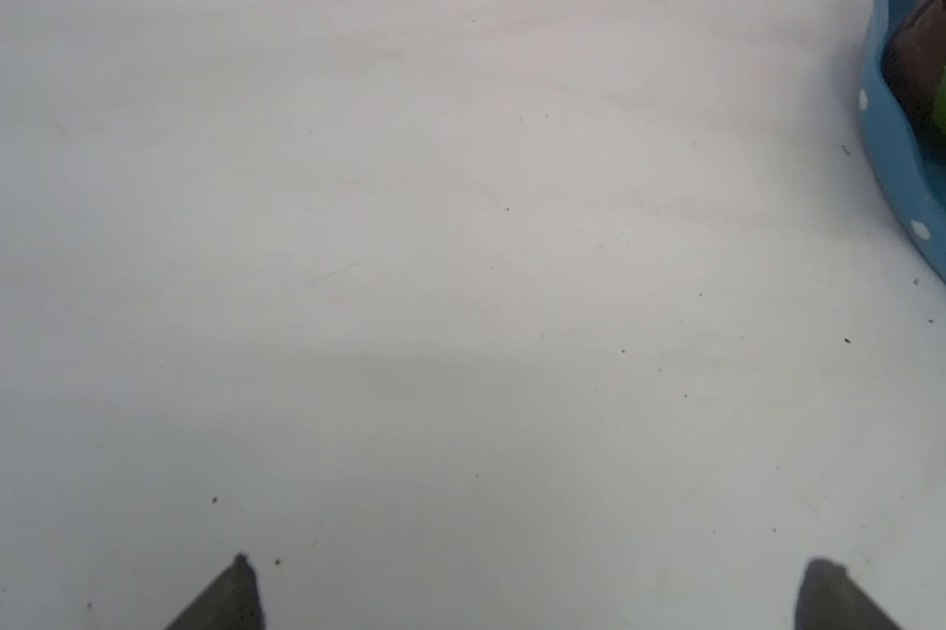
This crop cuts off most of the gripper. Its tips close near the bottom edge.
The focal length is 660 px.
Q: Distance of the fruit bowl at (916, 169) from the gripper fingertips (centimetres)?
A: 18.9 centimetres.
